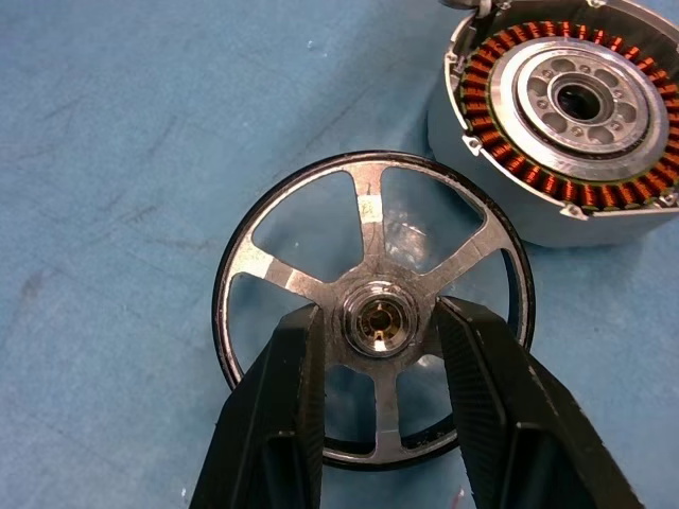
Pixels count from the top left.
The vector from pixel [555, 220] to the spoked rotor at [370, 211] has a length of 6.2 cm.
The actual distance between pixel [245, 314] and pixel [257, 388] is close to 6.7 cm.
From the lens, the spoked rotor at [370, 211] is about 10.1 cm away.
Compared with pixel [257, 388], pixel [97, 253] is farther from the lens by 7.2 cm.
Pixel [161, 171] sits 15.1 cm from the camera.
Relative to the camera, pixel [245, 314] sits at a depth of 13.4 cm.
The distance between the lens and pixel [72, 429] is 12.1 cm.
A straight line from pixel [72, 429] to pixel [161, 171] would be 8.8 cm long.
